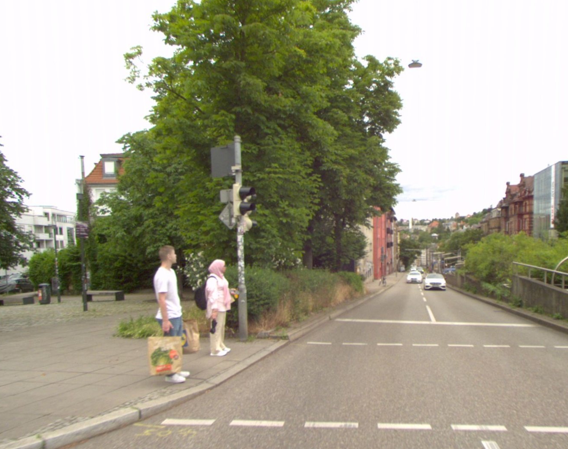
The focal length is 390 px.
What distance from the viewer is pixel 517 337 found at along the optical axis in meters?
8.48

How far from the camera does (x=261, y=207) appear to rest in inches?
375

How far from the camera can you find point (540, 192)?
218 ft

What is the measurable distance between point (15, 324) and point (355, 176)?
1143cm

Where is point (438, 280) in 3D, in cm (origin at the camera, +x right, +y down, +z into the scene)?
(1353, 475, 3155)

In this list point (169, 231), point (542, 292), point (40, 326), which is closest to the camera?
point (542, 292)

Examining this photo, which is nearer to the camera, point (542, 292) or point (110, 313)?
point (542, 292)

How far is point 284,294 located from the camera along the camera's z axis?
30.6 ft

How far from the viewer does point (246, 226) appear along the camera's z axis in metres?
7.92

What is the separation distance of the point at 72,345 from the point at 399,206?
490 inches

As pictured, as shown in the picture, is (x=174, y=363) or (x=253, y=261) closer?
(x=174, y=363)

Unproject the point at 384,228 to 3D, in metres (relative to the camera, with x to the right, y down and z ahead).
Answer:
(17.52, 0.61, 64.26)

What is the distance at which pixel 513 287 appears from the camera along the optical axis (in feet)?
47.8

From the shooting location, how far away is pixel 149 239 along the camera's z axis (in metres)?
18.4

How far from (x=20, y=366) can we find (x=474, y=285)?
24.5m

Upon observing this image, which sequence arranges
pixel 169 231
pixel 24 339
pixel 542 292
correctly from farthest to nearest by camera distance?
1. pixel 169 231
2. pixel 542 292
3. pixel 24 339

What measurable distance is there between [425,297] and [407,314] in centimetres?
1012

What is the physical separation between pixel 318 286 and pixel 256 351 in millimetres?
5220

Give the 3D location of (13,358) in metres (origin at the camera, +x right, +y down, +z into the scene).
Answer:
(-4.76, 2.49, 7.81)

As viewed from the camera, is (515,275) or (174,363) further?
(515,275)

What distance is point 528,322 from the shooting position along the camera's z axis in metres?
11.0

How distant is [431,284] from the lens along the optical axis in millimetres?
31564

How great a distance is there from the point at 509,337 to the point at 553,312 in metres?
2.99
